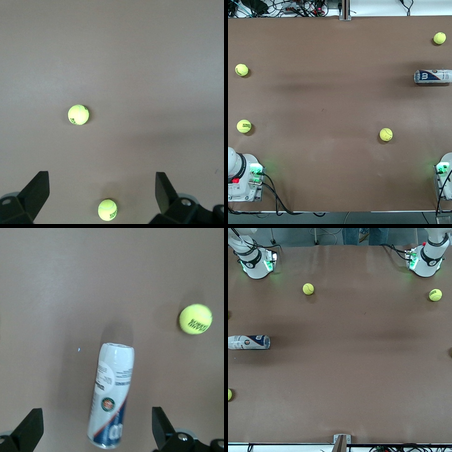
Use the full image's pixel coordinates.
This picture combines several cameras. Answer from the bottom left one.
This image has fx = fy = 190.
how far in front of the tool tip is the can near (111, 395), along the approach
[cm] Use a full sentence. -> Moving straight along its axis, the tool tip reaches the level of the can near (111, 395) after 19.9 cm.
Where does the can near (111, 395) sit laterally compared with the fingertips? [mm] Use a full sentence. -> To be in line with the can near (111, 395), the fingertips should slide 16 mm right.
